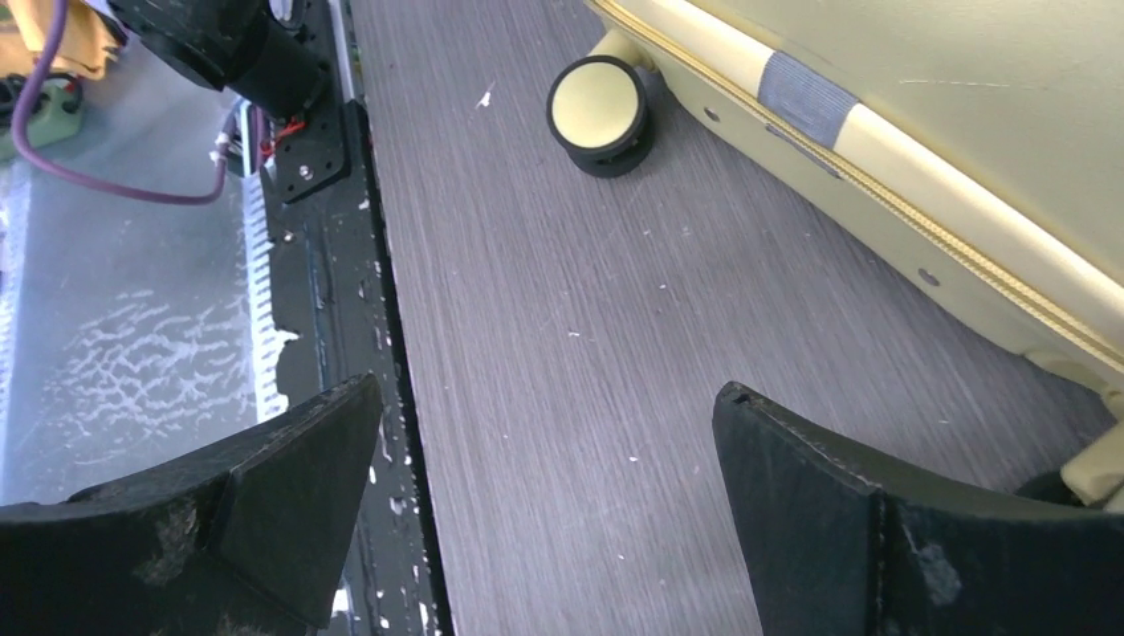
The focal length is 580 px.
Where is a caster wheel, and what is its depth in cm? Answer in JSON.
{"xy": [598, 119], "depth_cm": 30.2}
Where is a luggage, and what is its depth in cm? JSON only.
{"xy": [923, 109], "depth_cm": 14.6}
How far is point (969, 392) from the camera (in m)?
0.247
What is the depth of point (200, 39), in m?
0.372
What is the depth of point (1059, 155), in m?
0.127
